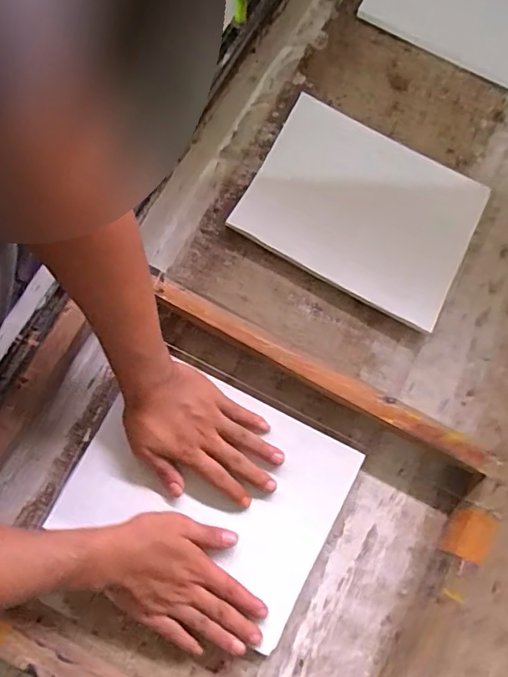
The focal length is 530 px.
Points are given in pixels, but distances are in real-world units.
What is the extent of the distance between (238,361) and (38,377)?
8.55 inches

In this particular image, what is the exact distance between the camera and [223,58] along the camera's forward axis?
66.4 cm

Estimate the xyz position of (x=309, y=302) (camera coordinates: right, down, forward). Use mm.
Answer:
(66, -42, 628)

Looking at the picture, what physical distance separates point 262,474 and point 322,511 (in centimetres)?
7.9

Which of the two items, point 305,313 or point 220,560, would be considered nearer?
point 220,560

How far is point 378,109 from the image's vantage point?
686mm

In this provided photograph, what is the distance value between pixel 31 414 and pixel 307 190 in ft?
1.348

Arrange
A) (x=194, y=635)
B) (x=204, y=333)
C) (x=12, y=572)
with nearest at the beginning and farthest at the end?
(x=12, y=572) → (x=194, y=635) → (x=204, y=333)

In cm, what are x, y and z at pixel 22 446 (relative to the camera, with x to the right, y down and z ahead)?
(-25.0, 11.7, 57.1)

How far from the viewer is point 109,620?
544mm

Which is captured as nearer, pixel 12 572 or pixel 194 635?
pixel 12 572

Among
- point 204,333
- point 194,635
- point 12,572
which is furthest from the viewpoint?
point 204,333

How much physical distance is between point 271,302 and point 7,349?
0.993 ft

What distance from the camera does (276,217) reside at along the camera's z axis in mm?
629

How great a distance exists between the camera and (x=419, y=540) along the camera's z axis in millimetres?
578

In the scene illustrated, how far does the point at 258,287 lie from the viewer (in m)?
0.629

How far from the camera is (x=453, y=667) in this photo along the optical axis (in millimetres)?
541

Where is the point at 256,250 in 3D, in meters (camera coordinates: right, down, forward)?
(0.003, -0.106, 0.637)

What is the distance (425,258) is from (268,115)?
0.270 meters

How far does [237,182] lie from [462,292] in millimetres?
304

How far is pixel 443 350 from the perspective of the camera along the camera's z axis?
2.041ft

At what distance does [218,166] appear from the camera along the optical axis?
26.04 inches

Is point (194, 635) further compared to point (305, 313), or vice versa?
point (305, 313)
